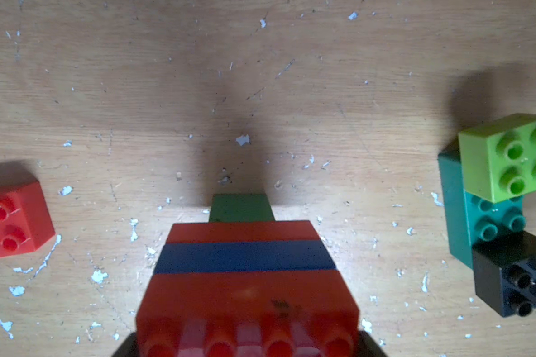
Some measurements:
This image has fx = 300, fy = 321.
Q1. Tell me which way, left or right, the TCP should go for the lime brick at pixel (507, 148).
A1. Right.

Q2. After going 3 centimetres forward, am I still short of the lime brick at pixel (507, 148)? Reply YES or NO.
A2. YES.

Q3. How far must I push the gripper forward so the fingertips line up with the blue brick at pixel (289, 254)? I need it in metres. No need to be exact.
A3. 0.02 metres.

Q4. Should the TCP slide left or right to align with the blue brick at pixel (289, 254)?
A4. Right.

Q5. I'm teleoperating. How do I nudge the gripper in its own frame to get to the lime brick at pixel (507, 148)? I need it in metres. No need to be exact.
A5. Right 0.12 metres / up 0.04 metres / forward 0.06 metres.

